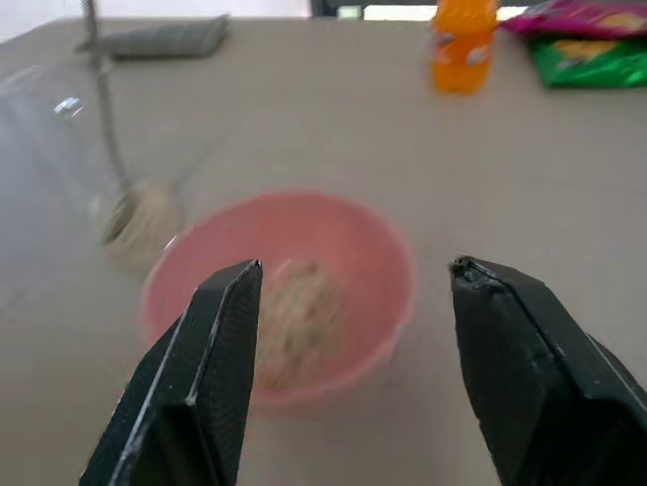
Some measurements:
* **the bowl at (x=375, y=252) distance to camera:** 0.23 m
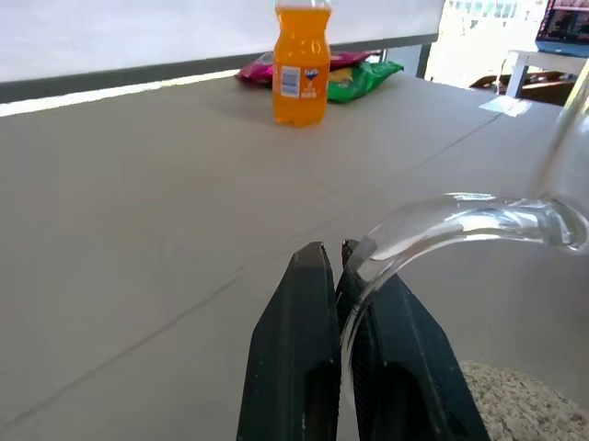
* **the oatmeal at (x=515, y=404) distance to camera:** 0.14 m
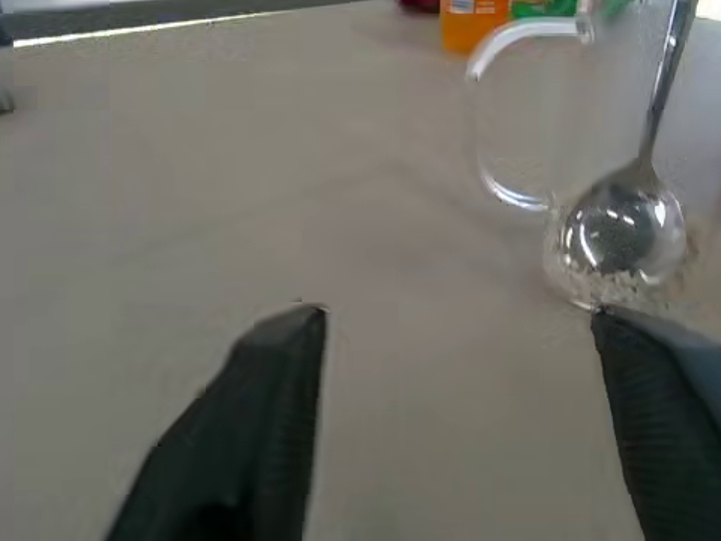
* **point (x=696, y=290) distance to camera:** 0.22 m
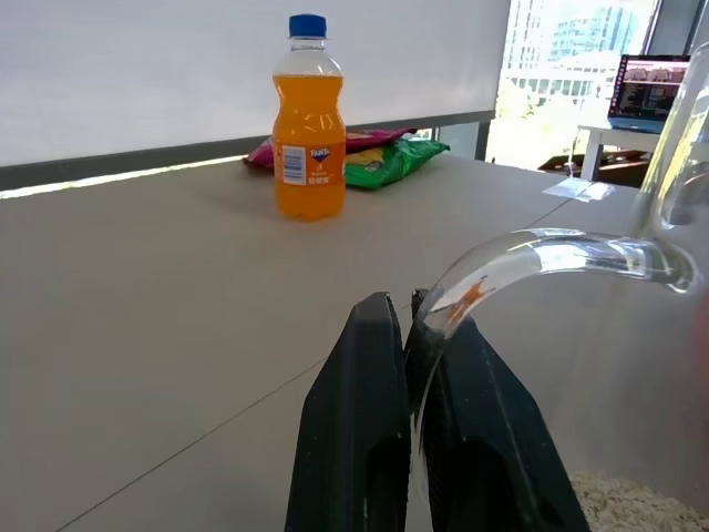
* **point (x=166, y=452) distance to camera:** 0.16 m
